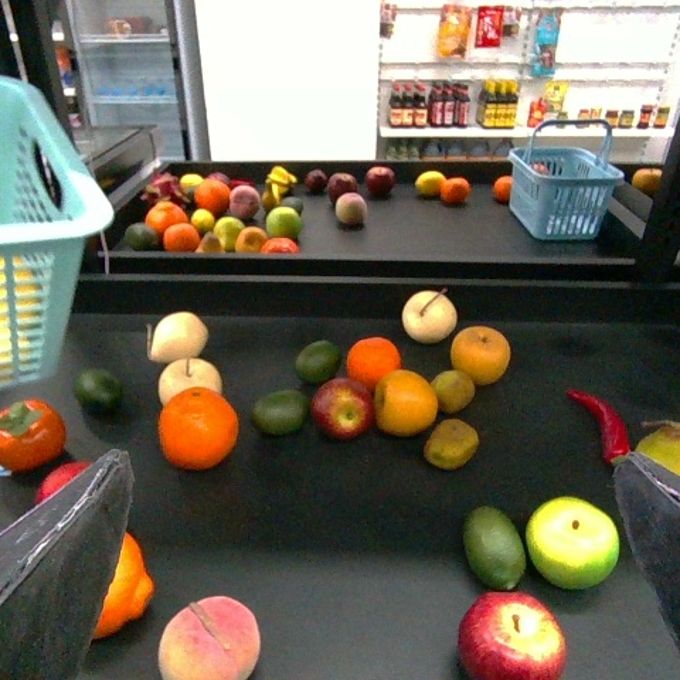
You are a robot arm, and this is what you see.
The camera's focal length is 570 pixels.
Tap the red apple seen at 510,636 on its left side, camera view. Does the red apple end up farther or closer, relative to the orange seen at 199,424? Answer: farther
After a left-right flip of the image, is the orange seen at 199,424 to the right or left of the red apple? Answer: right
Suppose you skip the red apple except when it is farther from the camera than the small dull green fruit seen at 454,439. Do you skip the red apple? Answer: yes
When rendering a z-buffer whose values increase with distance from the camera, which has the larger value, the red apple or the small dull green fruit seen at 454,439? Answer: the small dull green fruit
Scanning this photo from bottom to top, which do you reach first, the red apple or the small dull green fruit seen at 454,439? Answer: the red apple
